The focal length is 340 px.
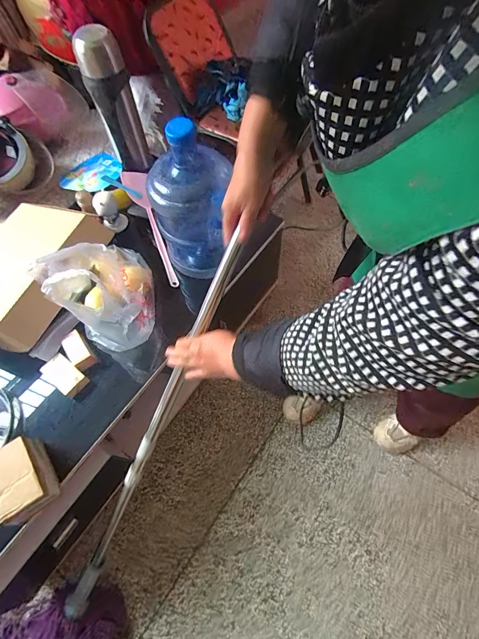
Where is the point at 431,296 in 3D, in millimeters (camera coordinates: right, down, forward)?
(96, -12, 169)

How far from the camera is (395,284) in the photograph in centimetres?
19.5

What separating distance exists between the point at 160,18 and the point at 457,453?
161.4 centimetres

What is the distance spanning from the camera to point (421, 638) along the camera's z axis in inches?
33.50

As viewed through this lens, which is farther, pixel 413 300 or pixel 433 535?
pixel 433 535

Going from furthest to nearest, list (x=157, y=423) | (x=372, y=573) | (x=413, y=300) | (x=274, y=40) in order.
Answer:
(x=372, y=573), (x=157, y=423), (x=274, y=40), (x=413, y=300)

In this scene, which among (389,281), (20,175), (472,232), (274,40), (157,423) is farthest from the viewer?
(20,175)

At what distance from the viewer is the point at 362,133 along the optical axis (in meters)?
0.181

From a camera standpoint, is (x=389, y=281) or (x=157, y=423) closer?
(x=389, y=281)

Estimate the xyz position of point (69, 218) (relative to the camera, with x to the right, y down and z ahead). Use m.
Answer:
(-0.546, -0.324, 1.079)

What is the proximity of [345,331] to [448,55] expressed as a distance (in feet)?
0.551

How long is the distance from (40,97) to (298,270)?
3.570ft

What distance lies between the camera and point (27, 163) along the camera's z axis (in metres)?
1.040

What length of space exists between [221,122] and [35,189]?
643 millimetres

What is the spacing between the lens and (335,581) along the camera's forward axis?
913 millimetres

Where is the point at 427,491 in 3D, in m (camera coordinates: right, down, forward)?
(0.562, 0.515, 1.007)

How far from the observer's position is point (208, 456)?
1071 millimetres

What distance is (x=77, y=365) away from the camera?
2.544 ft

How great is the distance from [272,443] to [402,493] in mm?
408

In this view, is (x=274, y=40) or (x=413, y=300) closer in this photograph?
(x=413, y=300)

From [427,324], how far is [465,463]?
3.695ft

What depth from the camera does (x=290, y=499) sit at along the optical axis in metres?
1.010

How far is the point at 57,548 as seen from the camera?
2.728ft
